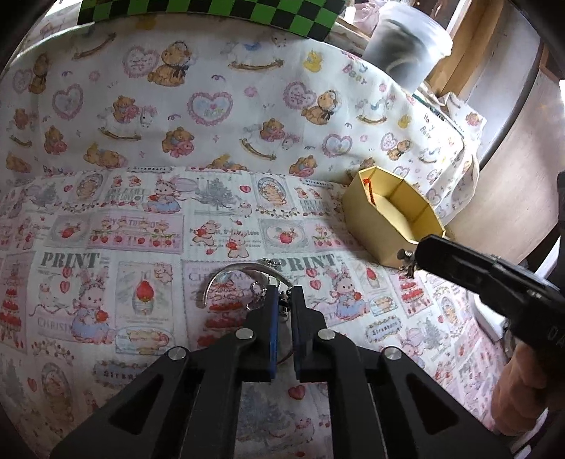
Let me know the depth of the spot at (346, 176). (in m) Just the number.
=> 0.25
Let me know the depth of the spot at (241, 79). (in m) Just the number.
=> 0.13
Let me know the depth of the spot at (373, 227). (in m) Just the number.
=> 0.18
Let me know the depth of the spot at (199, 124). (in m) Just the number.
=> 0.15
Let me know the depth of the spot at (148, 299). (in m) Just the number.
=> 0.10
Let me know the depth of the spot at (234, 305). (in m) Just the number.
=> 0.12
